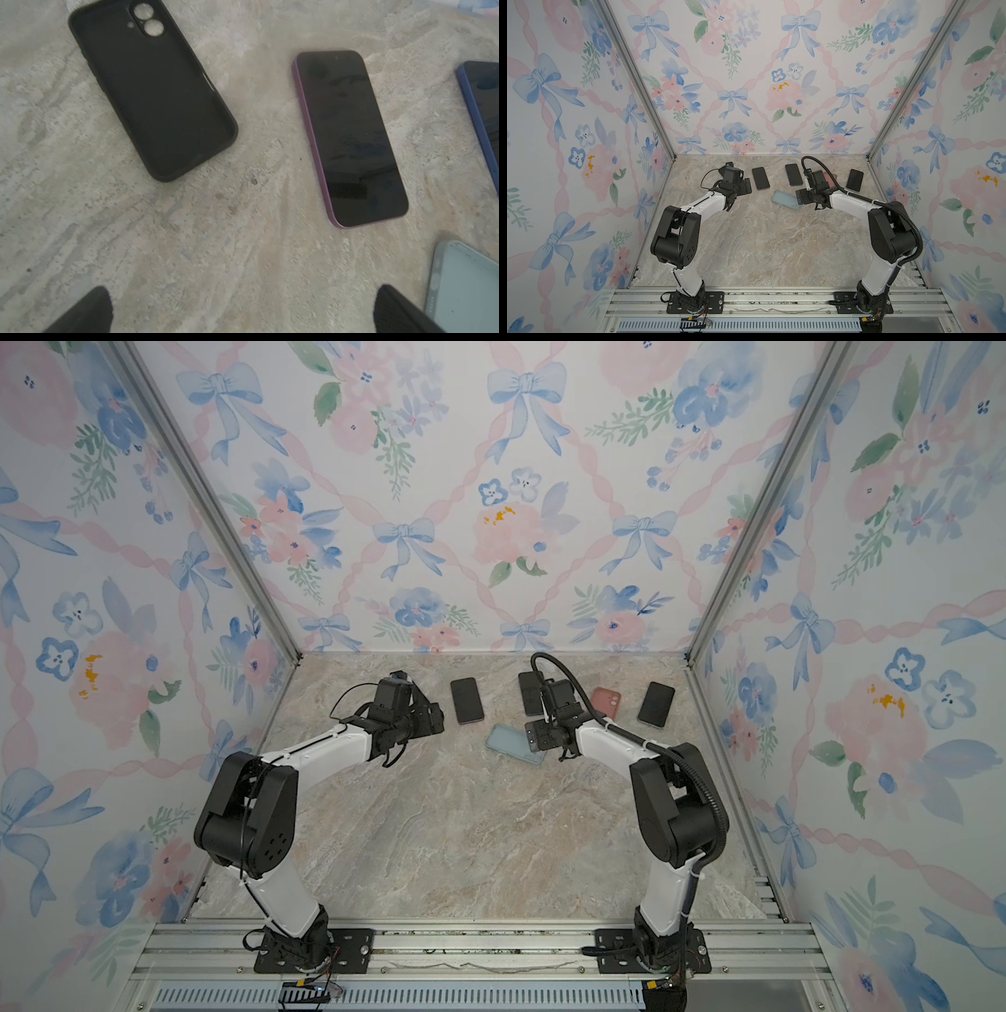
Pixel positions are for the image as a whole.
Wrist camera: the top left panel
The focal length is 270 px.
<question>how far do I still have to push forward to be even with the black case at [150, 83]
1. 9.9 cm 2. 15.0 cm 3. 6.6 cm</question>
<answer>2</answer>
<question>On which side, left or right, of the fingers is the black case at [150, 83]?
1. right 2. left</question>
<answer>2</answer>
